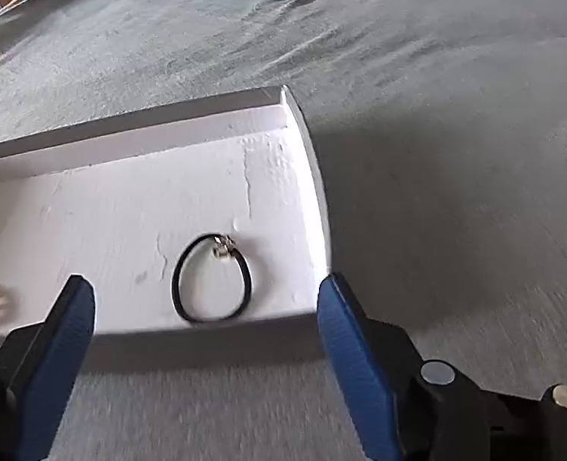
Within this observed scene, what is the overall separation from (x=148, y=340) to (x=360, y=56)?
1.116ft

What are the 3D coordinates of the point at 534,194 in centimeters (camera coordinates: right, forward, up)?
(15.5, 25.3, 1.7)

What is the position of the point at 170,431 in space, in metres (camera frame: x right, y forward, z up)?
(-0.045, 0.183, -0.088)

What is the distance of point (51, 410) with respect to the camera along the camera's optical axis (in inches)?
3.05

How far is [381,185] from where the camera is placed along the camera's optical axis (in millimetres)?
282

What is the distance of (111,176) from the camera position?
1.051 ft

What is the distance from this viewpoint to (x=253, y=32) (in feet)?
1.612

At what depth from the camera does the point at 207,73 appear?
0.437 m

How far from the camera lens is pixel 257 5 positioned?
0.567 m

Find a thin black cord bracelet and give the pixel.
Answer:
(211, 278)

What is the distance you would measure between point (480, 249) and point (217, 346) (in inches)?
5.67

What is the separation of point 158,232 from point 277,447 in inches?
5.91

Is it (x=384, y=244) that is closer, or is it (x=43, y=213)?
(x=384, y=244)

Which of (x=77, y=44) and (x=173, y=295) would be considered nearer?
(x=173, y=295)

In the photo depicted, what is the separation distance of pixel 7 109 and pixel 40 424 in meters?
0.503

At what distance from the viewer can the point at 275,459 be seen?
17.1cm

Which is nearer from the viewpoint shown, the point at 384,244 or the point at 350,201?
the point at 384,244

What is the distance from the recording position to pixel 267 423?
18.3 centimetres
